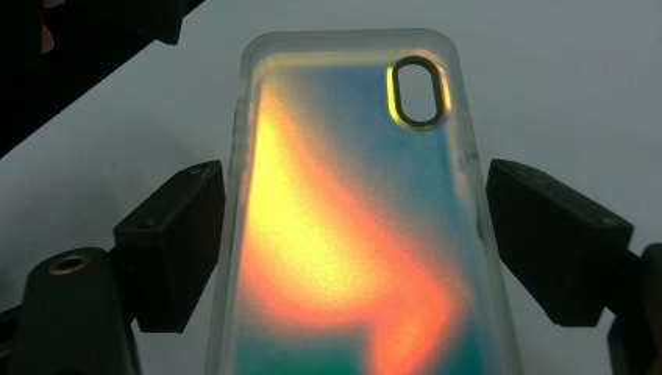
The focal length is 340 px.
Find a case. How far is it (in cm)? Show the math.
Position in the image: (344, 157)
Endpoints: (227, 201), (486, 201)
Size in the image = 486 - 227 = 259 px
True size ~ 6.7 cm
Depth = focal length * true size / size in the image = 340 * 6.7 / 259 = 8.8 cm
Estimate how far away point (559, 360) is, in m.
0.12
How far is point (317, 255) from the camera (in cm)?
8.2
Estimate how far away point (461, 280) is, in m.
0.08
